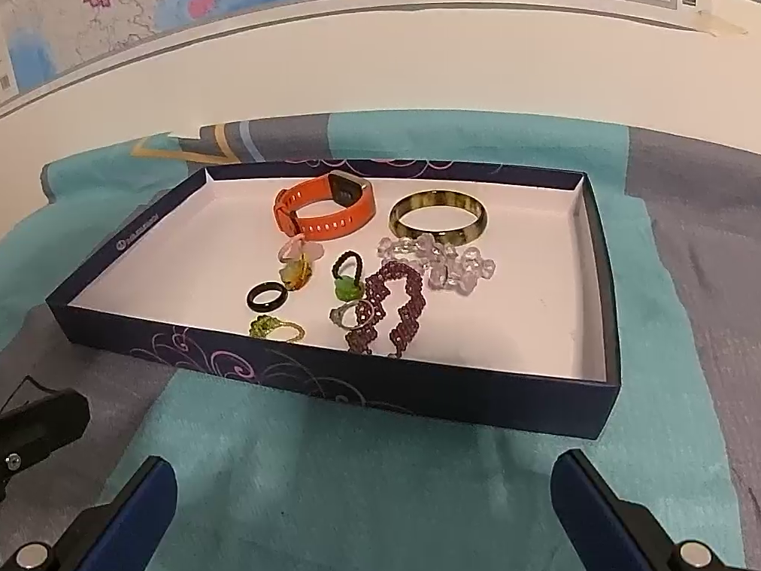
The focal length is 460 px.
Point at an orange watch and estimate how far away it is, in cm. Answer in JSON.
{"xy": [344, 189], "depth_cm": 31.2}
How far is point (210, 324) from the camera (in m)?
0.242
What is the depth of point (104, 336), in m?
0.229
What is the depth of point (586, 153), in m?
0.318
